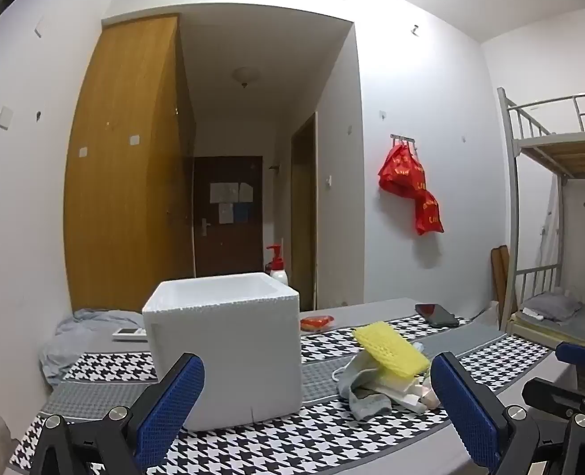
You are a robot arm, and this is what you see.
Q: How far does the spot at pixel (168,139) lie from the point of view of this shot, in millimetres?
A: 1929 mm.
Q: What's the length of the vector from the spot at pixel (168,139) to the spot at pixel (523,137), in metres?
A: 2.484 m.
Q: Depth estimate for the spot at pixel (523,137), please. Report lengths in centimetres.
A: 115.3 cm.
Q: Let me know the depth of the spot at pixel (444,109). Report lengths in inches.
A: 69.6 in.
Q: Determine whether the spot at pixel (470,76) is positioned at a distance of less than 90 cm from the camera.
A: No.
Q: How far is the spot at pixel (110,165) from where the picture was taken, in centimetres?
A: 130.7 cm.
